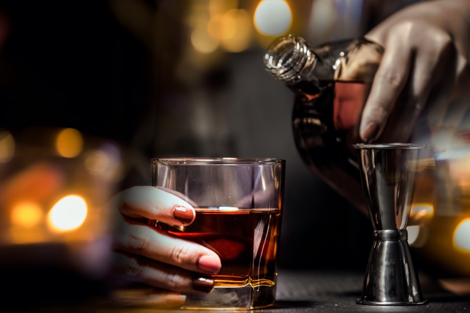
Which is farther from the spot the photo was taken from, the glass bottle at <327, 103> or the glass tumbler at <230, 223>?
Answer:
the glass bottle
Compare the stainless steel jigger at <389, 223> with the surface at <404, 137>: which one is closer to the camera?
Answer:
the stainless steel jigger at <389, 223>
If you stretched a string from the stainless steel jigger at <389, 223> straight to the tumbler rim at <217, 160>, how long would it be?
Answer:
~12.1 cm
